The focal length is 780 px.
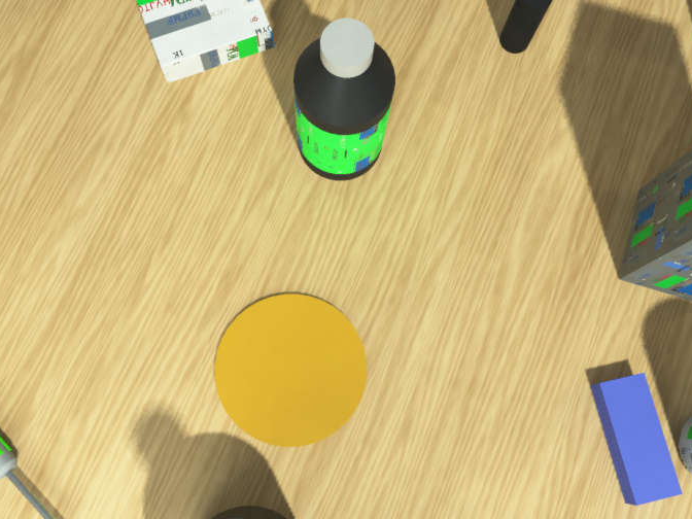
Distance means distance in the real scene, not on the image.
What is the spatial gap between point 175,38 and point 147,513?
1.080 feet

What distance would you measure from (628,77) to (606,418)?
0.848 ft

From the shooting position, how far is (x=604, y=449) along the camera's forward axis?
1.751 ft

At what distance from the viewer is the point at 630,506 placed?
52.6 cm

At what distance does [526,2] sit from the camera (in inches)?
21.13

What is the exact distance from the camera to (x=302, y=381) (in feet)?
1.749

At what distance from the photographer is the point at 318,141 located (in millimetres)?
507

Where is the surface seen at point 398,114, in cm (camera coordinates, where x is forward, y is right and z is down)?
(58.4, 3.9, -10.8)

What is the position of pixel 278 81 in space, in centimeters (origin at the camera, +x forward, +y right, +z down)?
(58.7, -5.1, -13.3)

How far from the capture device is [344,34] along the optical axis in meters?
0.437

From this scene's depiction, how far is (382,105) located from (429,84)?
130 mm

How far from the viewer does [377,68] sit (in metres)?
0.460

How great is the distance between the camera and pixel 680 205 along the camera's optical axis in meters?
0.486

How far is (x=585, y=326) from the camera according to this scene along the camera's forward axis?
21.75 inches

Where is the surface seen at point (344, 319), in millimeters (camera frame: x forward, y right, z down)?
(544, -1, 42)
